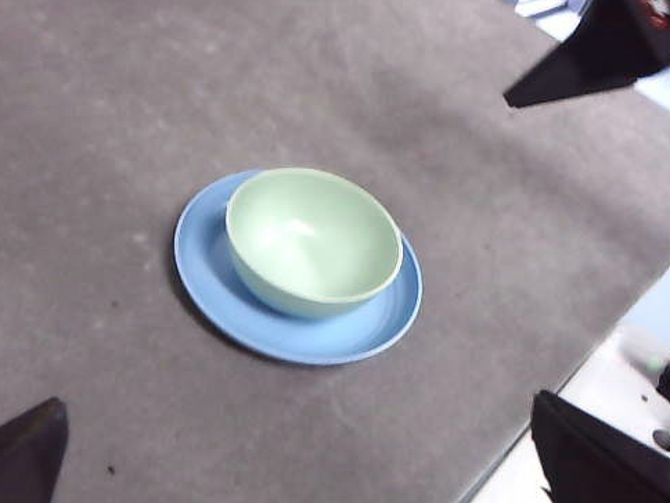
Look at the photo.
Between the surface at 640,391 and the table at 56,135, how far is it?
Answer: 0.537 metres
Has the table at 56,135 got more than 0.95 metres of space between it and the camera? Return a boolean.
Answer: false
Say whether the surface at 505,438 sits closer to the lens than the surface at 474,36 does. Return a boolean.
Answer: true
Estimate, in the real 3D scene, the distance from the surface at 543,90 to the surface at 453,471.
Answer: 0.255 metres
